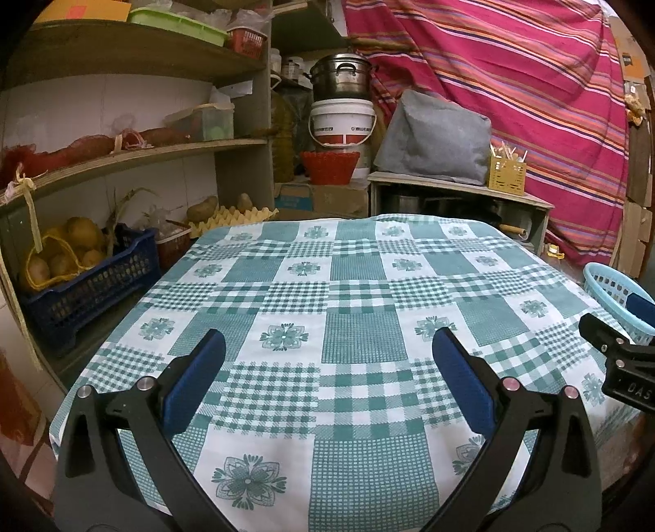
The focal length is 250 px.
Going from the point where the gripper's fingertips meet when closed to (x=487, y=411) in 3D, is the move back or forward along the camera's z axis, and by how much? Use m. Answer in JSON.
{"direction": "back", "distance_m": 0.075}

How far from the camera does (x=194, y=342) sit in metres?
0.231

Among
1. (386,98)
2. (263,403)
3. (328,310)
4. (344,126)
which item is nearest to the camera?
(263,403)

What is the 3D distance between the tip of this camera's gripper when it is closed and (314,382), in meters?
0.092

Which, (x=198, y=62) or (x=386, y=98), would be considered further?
(x=386, y=98)

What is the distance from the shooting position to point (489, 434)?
0.166 feet

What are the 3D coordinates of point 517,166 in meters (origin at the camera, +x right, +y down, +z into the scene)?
(0.718, -0.355, 0.706)

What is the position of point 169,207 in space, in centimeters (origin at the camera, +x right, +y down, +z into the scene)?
(-53.3, -17.8, 71.9)

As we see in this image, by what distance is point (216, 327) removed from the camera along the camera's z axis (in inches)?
10.04

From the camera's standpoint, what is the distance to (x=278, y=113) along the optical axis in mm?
911

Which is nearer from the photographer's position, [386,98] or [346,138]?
[346,138]

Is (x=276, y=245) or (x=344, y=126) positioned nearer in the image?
(x=276, y=245)

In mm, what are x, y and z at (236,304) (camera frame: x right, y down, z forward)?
(-113, 55, 296)

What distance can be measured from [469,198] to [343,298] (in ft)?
3.212

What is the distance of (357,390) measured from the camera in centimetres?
18.4

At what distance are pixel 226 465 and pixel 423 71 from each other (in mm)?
1451

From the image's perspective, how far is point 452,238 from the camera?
0.489 metres

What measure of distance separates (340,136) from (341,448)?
43.02 inches

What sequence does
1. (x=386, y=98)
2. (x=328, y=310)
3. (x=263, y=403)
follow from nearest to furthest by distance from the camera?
(x=263, y=403), (x=328, y=310), (x=386, y=98)

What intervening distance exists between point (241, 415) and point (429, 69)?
143.4 cm

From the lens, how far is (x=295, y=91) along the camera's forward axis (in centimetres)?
106.7

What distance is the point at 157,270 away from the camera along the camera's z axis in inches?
18.59

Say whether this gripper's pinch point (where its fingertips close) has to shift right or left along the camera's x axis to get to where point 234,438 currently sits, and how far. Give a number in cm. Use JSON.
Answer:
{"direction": "left", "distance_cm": 6.6}

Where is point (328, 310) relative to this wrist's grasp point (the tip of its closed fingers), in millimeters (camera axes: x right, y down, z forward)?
(2, 22, 156)

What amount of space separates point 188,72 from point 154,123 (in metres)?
0.212

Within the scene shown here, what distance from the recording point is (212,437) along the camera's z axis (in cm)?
13.7

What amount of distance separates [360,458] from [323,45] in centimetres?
152.1
